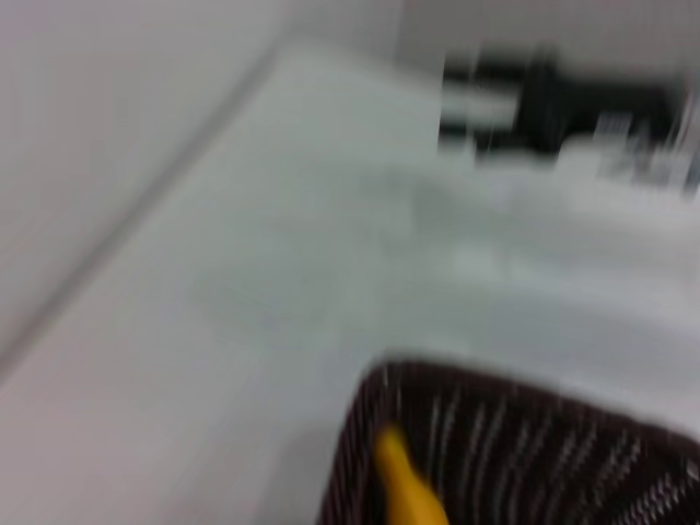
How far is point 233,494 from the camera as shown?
0.41m

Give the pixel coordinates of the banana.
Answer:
(405,487)

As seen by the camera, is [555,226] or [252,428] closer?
[252,428]

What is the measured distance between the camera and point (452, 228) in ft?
2.02

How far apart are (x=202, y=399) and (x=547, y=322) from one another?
0.923 ft

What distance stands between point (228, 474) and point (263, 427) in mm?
39

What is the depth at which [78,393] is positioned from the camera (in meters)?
0.45

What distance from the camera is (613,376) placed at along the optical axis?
20.26 inches

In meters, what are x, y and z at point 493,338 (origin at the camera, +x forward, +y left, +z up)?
(0.529, -0.120, -0.058)

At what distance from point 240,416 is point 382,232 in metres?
0.22

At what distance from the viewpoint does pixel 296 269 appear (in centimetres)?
55.5

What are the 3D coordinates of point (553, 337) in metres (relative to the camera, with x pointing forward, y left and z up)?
(0.536, -0.169, -0.058)

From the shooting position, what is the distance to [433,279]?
566mm

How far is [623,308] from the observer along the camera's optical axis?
56.6 cm

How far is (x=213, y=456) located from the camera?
431mm

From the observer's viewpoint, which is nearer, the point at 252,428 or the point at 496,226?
the point at 252,428
